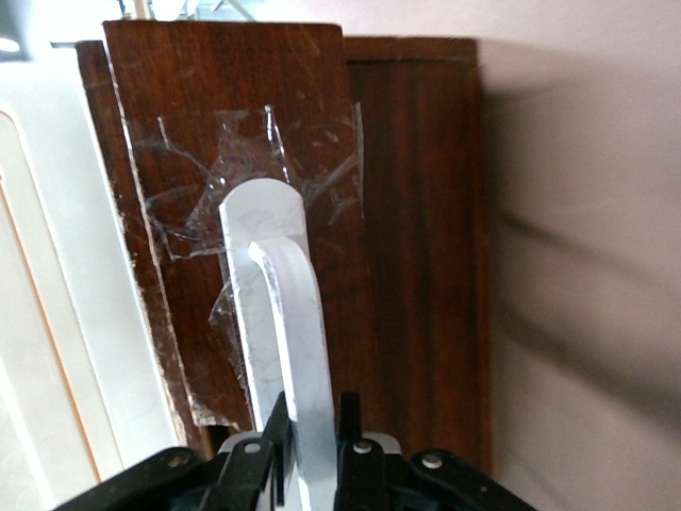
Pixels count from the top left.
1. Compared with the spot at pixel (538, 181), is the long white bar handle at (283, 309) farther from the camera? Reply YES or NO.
NO.
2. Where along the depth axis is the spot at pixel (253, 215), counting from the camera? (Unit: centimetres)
Around 14.7 centimetres.
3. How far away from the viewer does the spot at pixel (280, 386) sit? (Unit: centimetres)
Around 16.3 centimetres.
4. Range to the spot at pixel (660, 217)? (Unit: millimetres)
Around 175 millimetres.
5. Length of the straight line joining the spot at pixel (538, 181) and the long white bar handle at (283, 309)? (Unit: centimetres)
Around 17.3 centimetres.
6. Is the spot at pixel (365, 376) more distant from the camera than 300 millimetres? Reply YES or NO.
NO.
